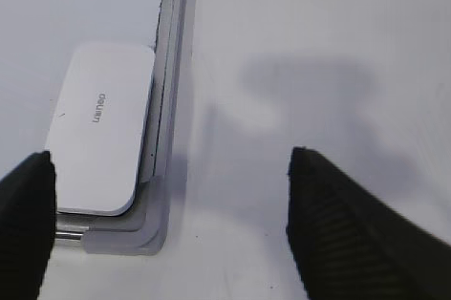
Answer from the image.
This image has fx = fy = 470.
How far forward of the tool tip is the white eraser seen at 94,140, along the tool axis (cm)? Format: JSON
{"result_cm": 15.6}
how far sideways is the white eraser seen at 94,140 from the tool tip
Report lengths in cm. Format: JSON Count right as positive.
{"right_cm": -4.5}
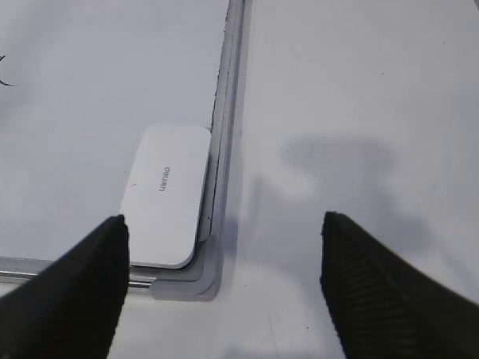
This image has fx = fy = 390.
How far forward of the tool tip is the white eraser seen at 162,198, along the tool axis (cm)? Format: JSON
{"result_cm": 16.2}
how far sideways is the white eraser seen at 162,198 from the tool tip
Report lengths in cm. Format: JSON Count right as positive.
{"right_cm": -4.4}
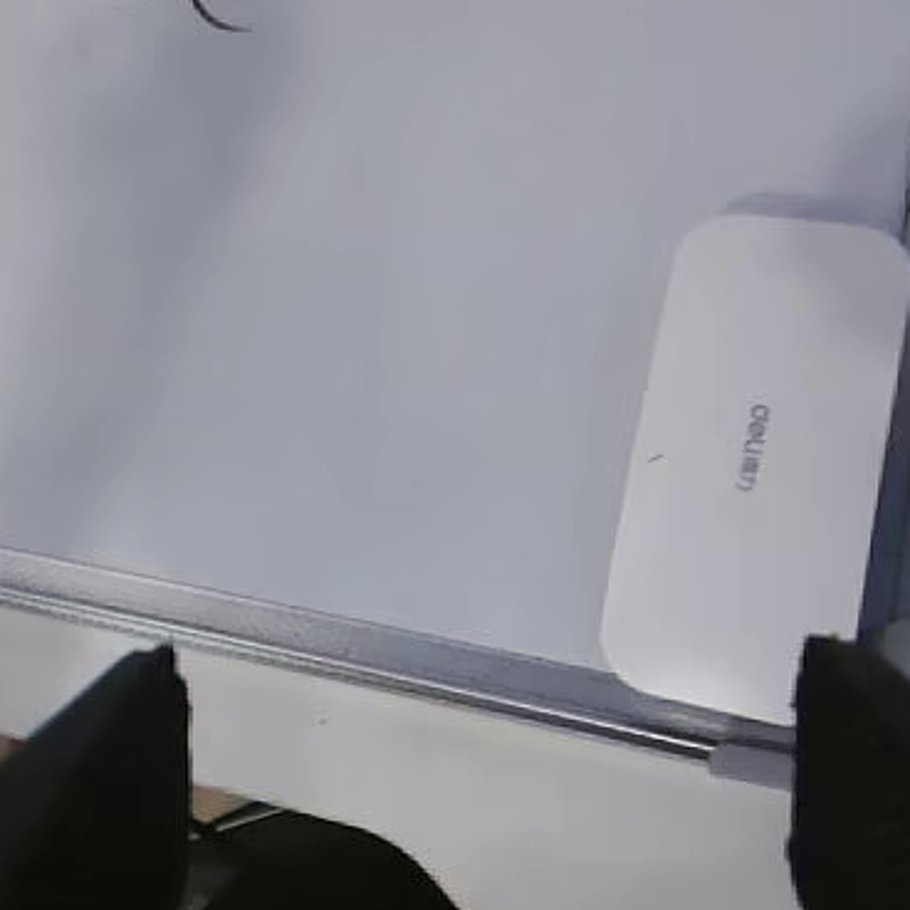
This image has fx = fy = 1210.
How far forward of the tool tip is the white eraser seen at 740,560, along the tool axis (cm)? Format: JSON
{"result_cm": 16.4}
how far sideways is the white eraser seen at 740,560 from the tool tip
Report lengths in cm. Format: JSON Count right as positive.
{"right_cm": 6.7}
